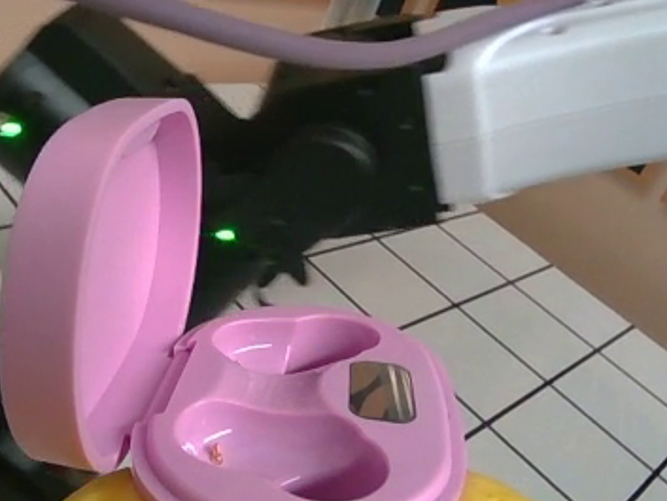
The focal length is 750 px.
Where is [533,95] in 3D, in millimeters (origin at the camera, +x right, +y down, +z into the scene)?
(63, -49, 242)

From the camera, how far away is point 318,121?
242 millimetres

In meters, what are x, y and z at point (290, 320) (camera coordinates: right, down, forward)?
(-0.007, 0.011, 0.119)

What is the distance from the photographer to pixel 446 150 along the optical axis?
246 millimetres

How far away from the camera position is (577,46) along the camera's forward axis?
0.236 meters

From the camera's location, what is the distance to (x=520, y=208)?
0.888 metres

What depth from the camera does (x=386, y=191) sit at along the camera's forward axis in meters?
0.252

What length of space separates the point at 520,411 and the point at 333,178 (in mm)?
392

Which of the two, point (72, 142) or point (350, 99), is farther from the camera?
point (350, 99)

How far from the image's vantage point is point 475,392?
22.46 inches

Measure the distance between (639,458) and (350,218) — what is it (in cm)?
44.1

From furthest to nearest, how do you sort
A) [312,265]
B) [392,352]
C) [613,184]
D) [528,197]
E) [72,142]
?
1. [528,197]
2. [613,184]
3. [312,265]
4. [392,352]
5. [72,142]

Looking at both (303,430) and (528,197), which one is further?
(528,197)

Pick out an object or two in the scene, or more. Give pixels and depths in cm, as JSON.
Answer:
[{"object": "open pink case", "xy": [301, 449], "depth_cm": 8.9}]

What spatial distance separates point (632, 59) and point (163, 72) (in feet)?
0.524

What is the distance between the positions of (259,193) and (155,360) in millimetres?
137

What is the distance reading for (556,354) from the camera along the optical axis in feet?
2.163

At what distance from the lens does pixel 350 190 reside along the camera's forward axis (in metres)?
0.240
